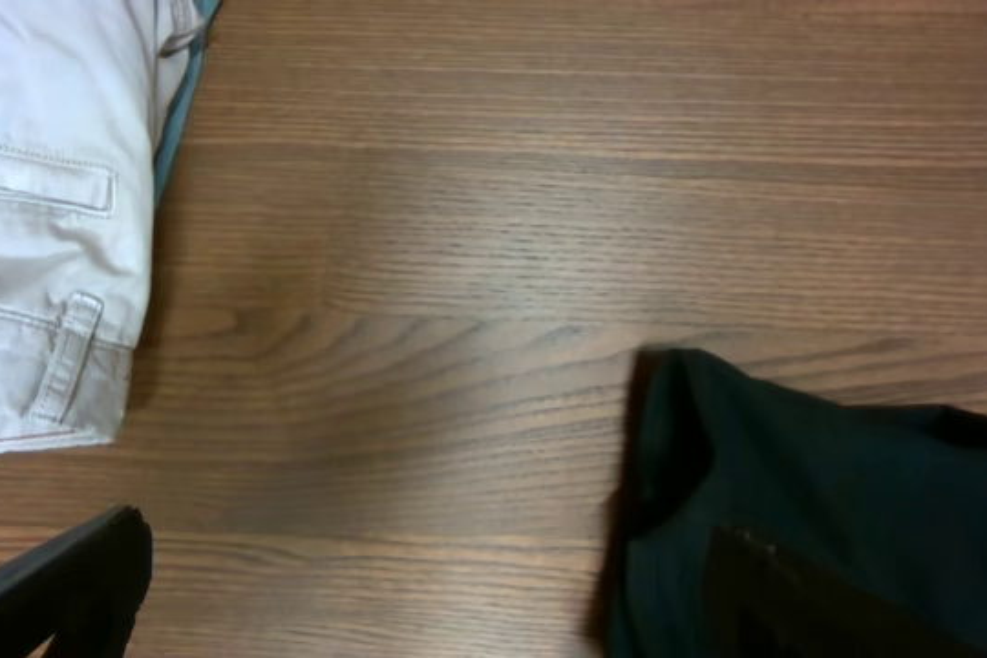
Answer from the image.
Side of the fabric located at <872, 487> with respect to the end effector: left or right? Answer: Right
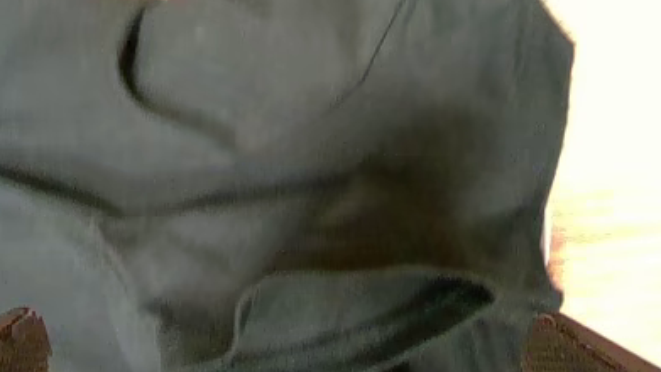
Side of the black fabric located at <227, 169> with respect to the end effector: left or right? Answer: Left
